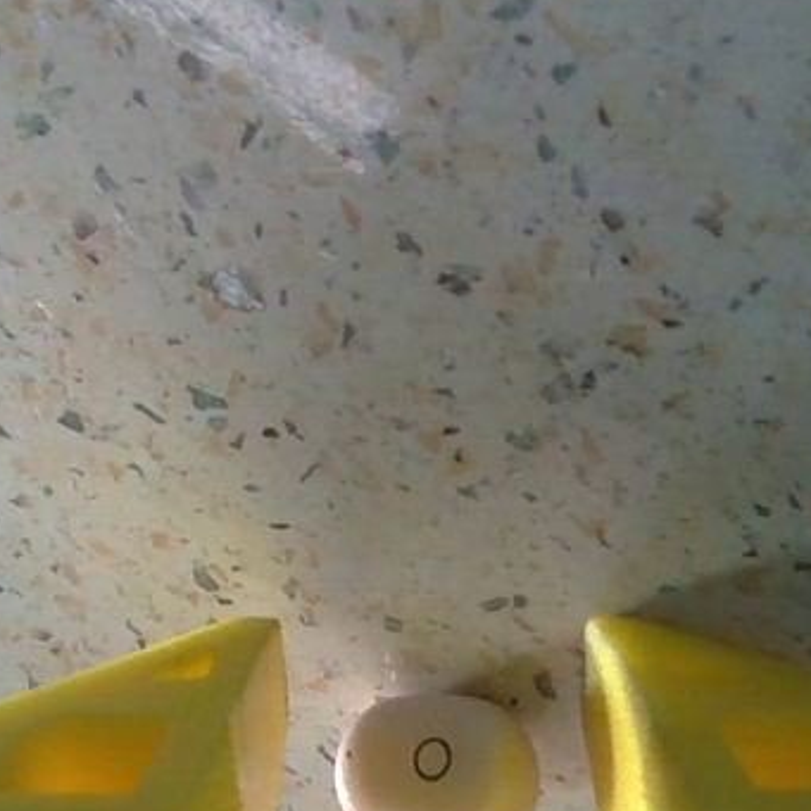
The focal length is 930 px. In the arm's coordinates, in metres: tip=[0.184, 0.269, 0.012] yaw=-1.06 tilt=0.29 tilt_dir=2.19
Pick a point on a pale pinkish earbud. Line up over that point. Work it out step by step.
Pale pinkish earbud: pixel (436, 774)
Going straight down, the gripper lands at: (446, 634)
Gap right in the image ≈ 0.002 m
Gap up in the image ≈ -0.009 m
Image right, in the arm's axes = (cos(yaw), sin(yaw)) = (cos(-1.06), sin(-1.06)) = (0.489, -0.872)
Image up, in the arm's axes = (-sin(yaw), cos(yaw)) = (0.872, 0.489)
Move = gap right × image right + gap up × image up = 0.002 × (0.489, -0.872) + (-0.009) × (0.872, 0.489) = (-0.007, -0.006) m
New position = tip + move = (0.184, 0.269) + (-0.007, -0.006) = (0.177, 0.263) m
Length of the move = √((-0.007)² + (-0.006)²) = 0.009 m
Already lined up (within 0.02 m)? 0.009 < 0.02, so yes
